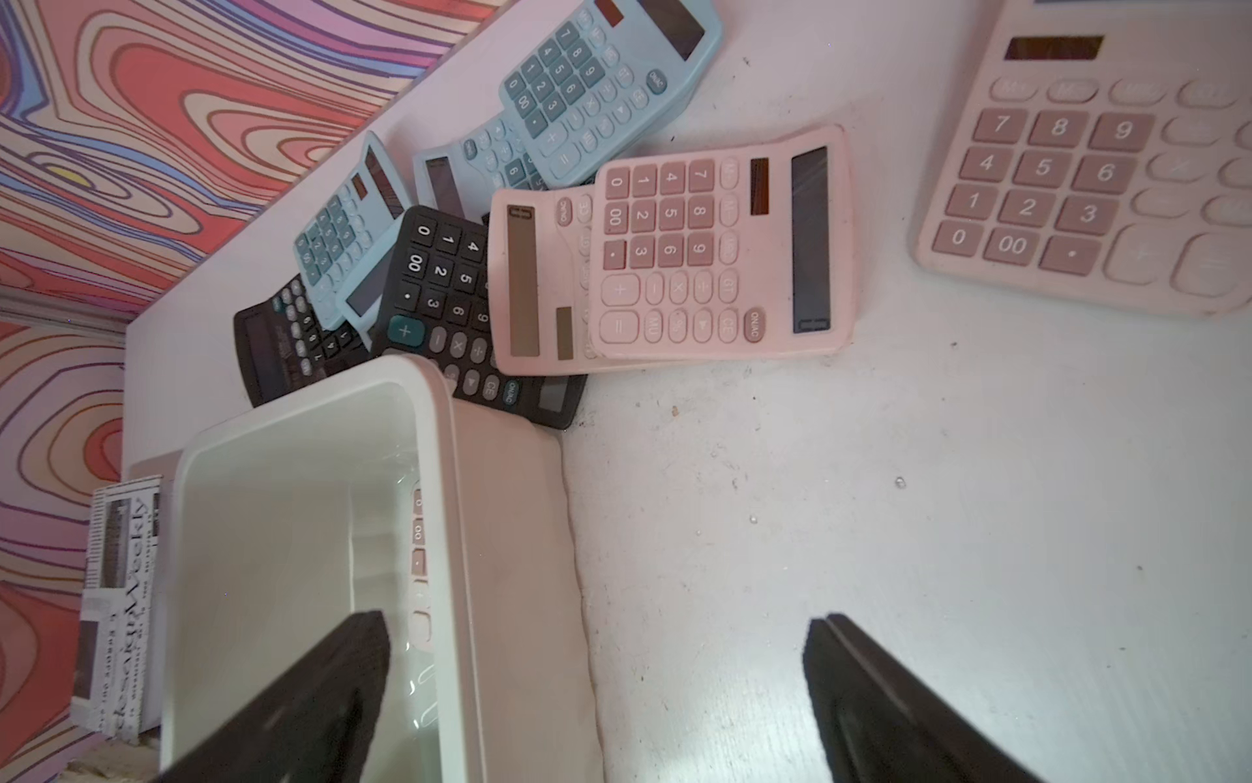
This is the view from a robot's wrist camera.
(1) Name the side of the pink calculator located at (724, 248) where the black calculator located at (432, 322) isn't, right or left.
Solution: Right
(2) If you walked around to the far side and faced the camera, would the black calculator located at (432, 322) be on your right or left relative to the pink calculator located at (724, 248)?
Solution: Right
